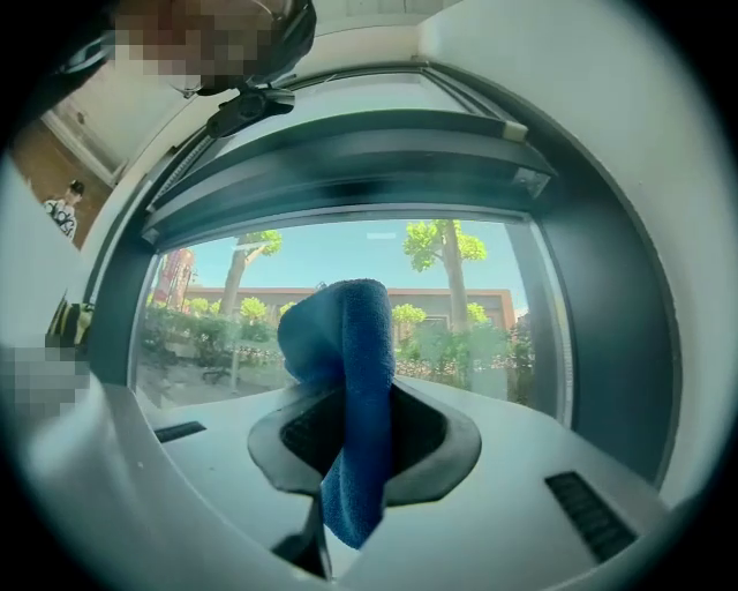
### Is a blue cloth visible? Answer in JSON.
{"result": true}

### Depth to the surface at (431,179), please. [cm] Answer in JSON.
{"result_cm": 18.7}

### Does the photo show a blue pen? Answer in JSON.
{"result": false}

